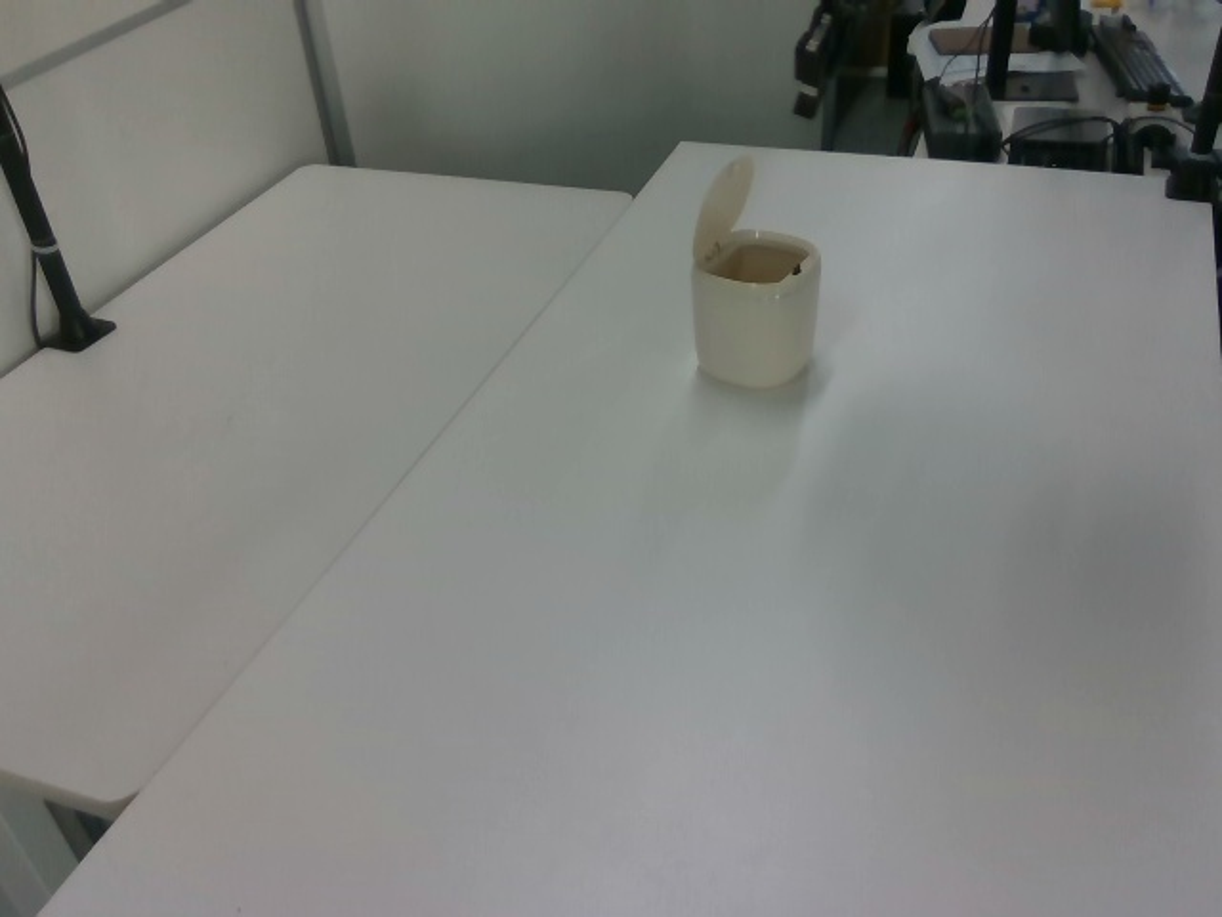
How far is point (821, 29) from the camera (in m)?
1.038
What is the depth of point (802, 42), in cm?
103.7
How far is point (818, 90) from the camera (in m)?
1.113
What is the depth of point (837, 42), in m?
1.065
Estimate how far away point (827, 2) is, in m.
1.027
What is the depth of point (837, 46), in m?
1.068
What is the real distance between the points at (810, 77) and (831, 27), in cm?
5.6
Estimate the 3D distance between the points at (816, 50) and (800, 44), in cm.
1.5
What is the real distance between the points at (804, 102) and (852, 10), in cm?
9.2
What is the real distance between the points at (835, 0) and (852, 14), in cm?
5.2
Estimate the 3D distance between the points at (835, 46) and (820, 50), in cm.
4.4
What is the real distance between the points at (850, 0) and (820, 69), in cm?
6.3
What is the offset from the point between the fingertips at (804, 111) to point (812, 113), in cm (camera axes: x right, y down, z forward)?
0.6, 0.5, -1.0
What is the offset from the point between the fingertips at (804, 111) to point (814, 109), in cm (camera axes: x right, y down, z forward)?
0.7, 0.2, -1.3
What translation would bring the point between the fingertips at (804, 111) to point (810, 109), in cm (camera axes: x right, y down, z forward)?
0.3, 0.3, -1.7
